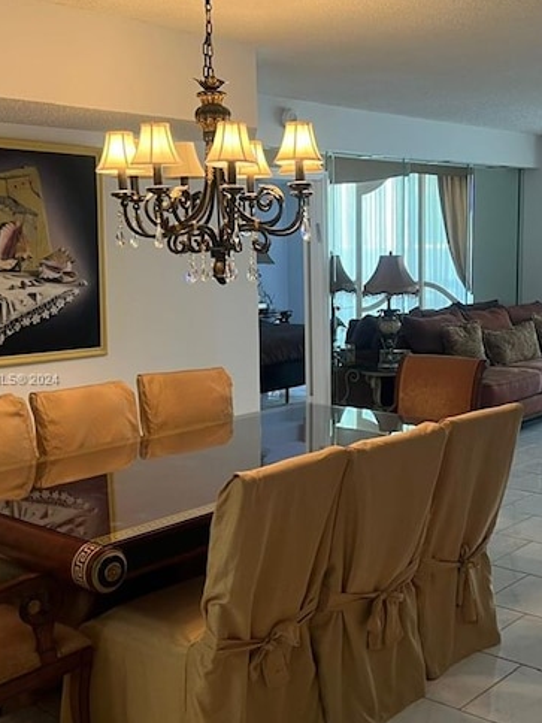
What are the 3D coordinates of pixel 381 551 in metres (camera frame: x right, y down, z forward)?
(0.35, 0.60, 2.91)

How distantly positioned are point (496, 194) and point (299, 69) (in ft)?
14.3

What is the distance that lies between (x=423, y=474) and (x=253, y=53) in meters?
2.91

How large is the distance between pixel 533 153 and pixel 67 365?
627 cm

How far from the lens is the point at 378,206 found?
314 inches

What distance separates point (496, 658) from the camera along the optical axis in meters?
3.46

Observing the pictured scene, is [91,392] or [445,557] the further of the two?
[91,392]

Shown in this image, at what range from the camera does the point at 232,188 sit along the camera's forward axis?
344 cm

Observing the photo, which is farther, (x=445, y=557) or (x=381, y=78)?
(x=381, y=78)

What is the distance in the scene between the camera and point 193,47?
15.2 ft

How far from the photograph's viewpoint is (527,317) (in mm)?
8779

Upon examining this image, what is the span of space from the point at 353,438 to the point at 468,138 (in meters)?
5.58

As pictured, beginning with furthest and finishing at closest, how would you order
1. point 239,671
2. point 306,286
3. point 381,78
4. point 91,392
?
point 306,286
point 381,78
point 91,392
point 239,671

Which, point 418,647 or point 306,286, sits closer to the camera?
point 418,647

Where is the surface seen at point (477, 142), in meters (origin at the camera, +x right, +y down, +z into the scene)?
(1.95, -2.07, 8.79)

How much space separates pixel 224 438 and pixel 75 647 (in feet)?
4.48

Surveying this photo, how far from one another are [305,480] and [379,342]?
5192 millimetres

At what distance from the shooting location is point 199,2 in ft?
13.0

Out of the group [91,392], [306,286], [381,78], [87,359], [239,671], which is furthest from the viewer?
[306,286]

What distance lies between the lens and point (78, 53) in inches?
164

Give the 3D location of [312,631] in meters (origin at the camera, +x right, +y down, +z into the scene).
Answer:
(0.13, 0.83, 2.88)

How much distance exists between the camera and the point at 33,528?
2718mm

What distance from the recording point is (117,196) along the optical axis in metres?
3.48
